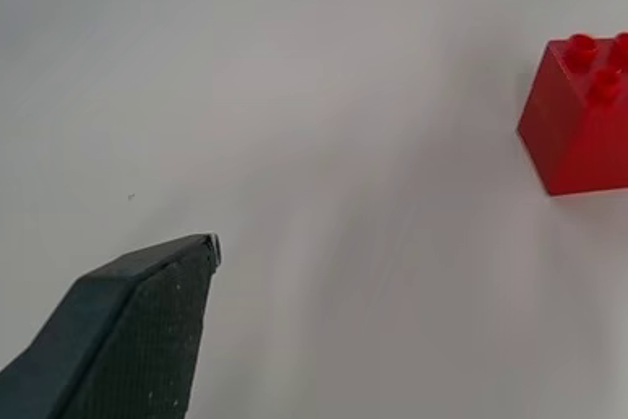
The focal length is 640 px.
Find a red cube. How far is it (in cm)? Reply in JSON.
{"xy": [602, 104], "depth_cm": 18.4}
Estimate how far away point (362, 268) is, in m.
0.186
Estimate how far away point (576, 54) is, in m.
0.191
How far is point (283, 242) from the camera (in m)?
0.185
